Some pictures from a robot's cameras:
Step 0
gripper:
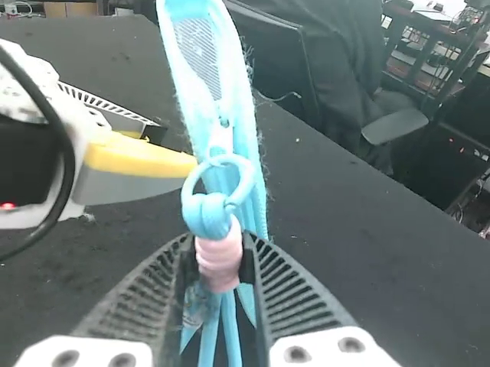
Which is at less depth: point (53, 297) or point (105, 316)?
Point (105, 316)
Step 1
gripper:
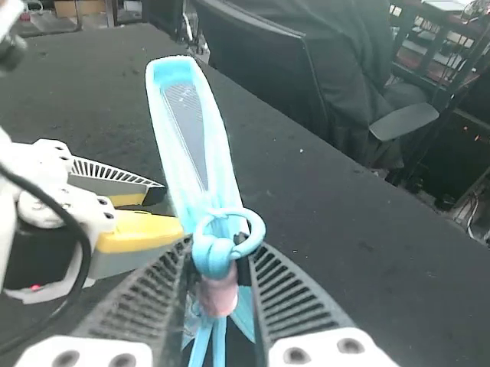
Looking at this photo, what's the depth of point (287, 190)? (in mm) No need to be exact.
421 millimetres
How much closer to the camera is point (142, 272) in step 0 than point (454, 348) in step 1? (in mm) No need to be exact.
217 millimetres
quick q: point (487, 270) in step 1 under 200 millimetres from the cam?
Nope
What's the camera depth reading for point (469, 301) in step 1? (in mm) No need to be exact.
358 millimetres
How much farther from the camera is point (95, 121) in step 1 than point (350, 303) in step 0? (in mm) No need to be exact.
146 millimetres
